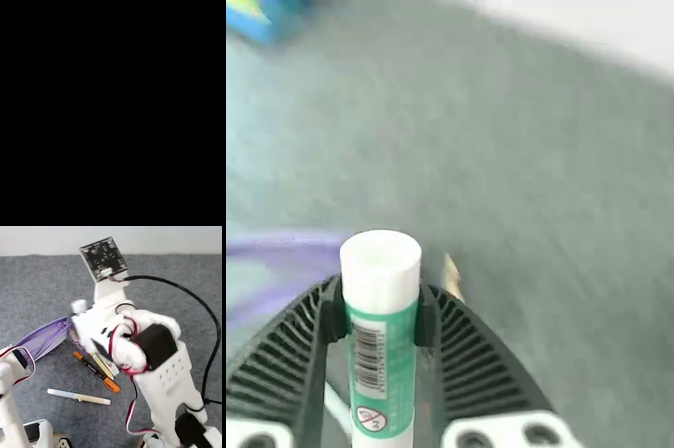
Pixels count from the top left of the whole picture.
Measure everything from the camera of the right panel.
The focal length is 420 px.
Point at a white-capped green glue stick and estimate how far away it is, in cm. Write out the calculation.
Location: (378, 322)
Edges: (348, 338), (414, 338)
Size in the image = 414 − 348 = 66 px
Physical size ≈ 1.9 cm
Depth = focal length × physical size ÷ size in the image = 420 × 1.9 ÷ 66 = 12.1 cm
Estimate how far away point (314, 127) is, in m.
0.458
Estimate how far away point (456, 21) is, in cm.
49.1
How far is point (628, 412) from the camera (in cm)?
31.1
